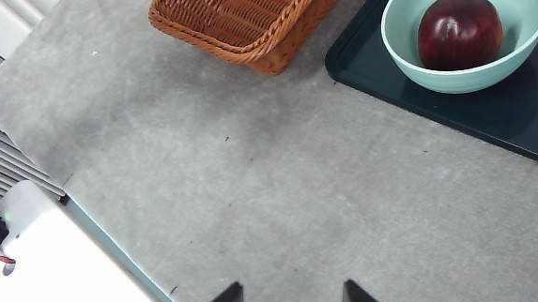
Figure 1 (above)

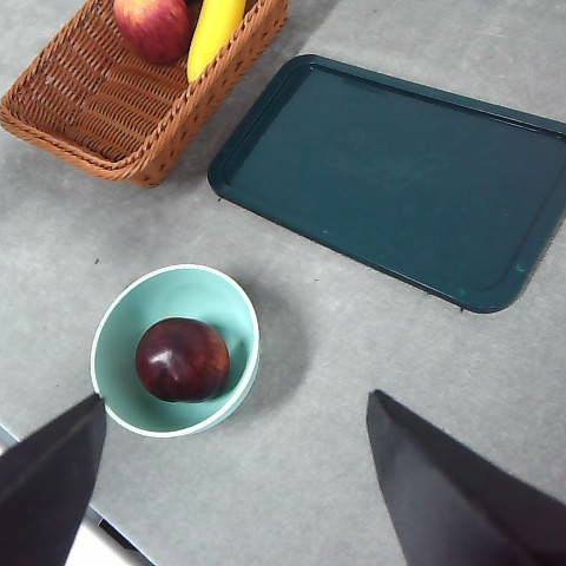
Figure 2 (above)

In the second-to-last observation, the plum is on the right.
